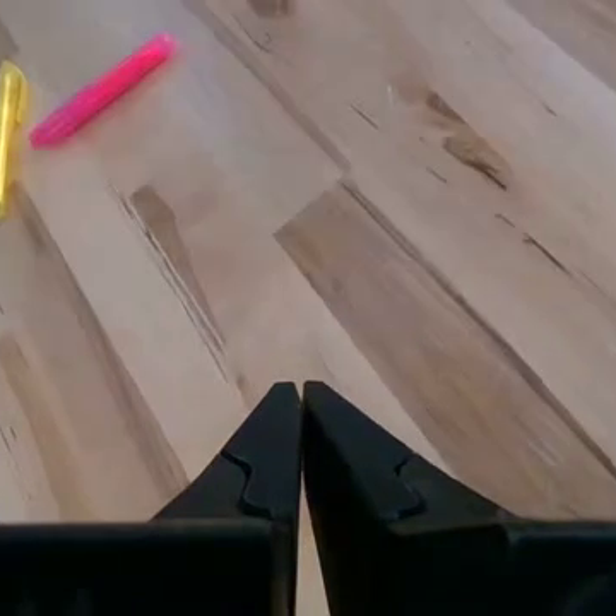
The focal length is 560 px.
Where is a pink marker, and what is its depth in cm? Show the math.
Location: (67, 118)
Opposite edges: (33, 144), (173, 39)
Apparent span = sqrt((173 - 33)^2 + (144 - 39)^2) = 175 px
Physical span: about 9.0 cm
Depth = focal length * physical span / apparent span = 560 * 9.0 / 175 = 28.8 cm
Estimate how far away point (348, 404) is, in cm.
9.2
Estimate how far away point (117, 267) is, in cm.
26.2
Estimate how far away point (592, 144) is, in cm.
20.1
